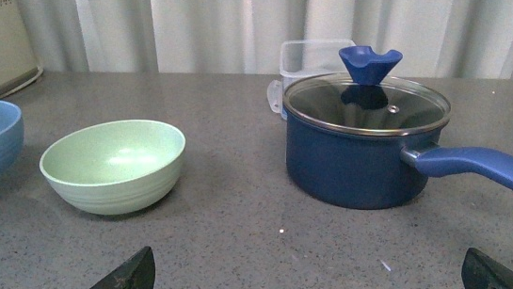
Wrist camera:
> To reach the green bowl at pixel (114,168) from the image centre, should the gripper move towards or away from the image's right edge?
away from
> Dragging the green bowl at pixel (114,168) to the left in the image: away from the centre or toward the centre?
away from the centre
